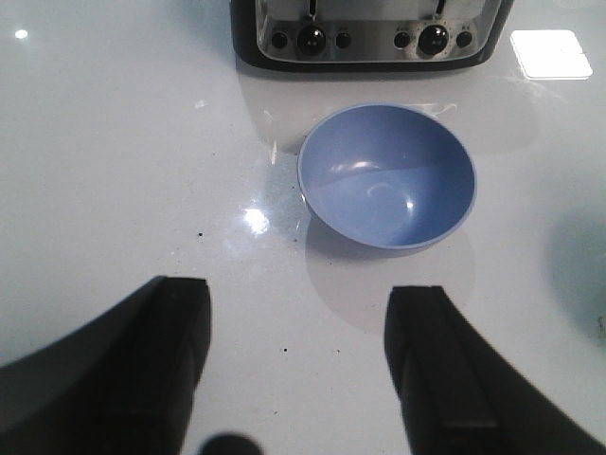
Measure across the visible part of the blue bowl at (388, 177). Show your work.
Real size ≈ 13.3 cm
Edge pixels: (298, 176), (474, 176)
Size in pixels = 474 − 298 = 176 px
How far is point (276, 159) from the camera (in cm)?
42.3
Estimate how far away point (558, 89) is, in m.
0.47
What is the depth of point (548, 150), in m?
0.43
